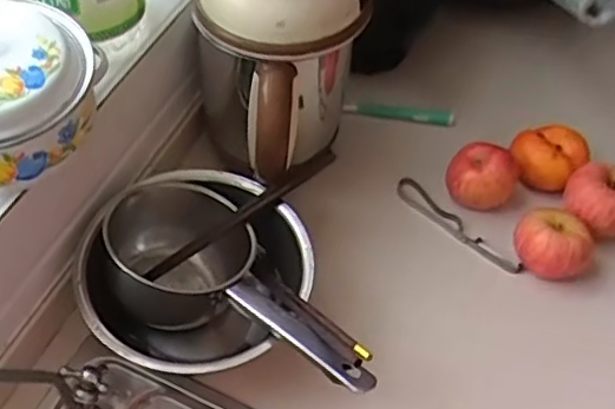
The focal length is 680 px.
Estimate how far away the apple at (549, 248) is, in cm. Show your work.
Endpoints: (513, 244), (595, 244)
Real span ≈ 8.4 cm
Span in pixels = 595 - 513 = 82 px
Distance = focal length · real span / span in pixels = 680 · 8.4 / 82 = 69.7 cm
